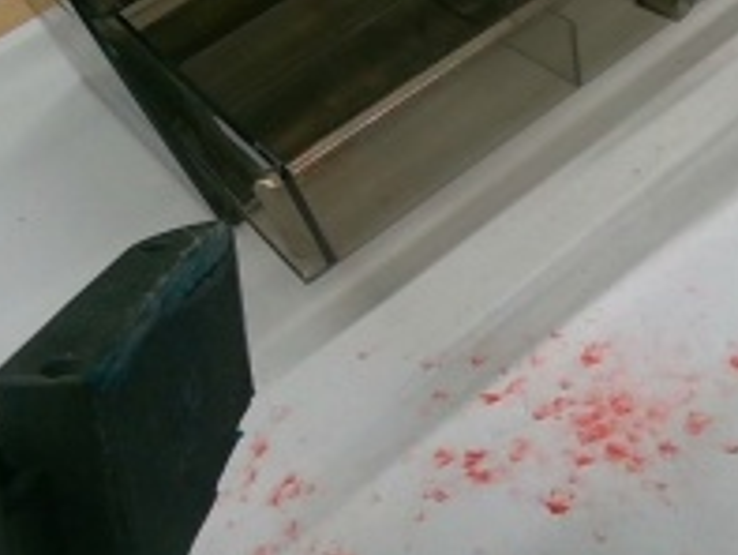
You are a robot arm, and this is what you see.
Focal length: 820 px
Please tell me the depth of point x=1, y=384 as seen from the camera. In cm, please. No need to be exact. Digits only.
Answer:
8
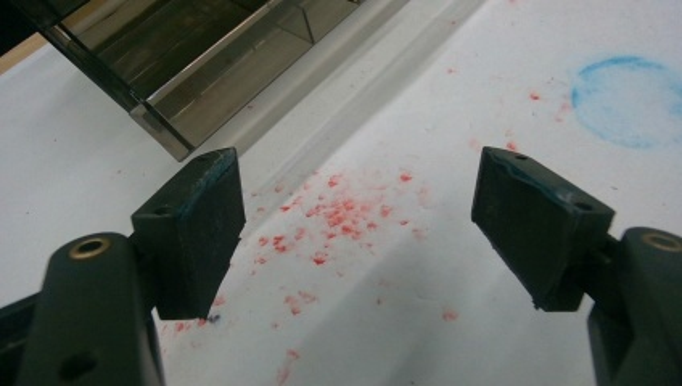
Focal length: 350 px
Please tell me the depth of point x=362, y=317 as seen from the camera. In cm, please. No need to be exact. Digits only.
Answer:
13
